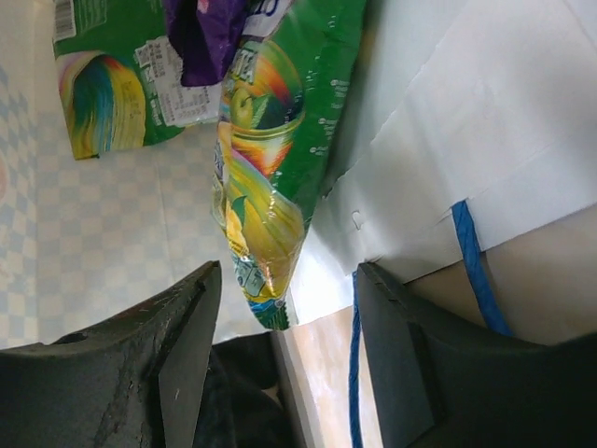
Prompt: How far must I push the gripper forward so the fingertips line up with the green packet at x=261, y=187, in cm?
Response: 2.5 cm

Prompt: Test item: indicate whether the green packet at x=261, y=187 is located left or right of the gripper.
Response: Left

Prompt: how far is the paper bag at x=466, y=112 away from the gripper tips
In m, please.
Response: 0.090 m

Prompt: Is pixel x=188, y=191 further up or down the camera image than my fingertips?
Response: Up

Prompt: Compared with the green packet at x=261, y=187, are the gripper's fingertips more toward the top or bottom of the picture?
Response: Bottom

